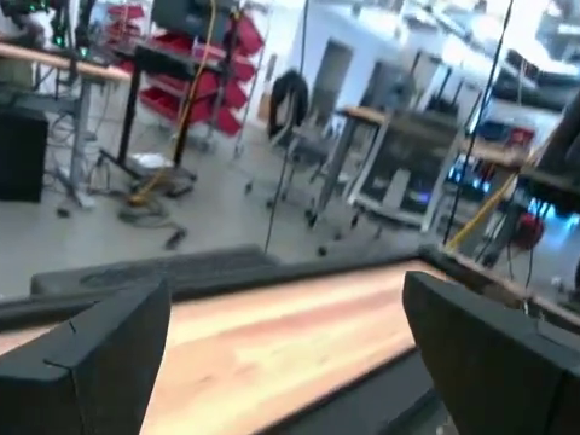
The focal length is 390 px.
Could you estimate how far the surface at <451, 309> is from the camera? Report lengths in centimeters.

About 8.8 cm from the camera.

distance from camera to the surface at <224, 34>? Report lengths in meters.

Around 3.160 m.

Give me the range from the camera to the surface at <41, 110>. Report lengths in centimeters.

I'd say 217.0 cm.

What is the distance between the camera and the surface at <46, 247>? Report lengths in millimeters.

Depth: 1806 mm.

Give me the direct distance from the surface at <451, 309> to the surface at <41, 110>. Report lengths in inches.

I get 104.1 in.

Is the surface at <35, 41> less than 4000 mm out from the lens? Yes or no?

Yes

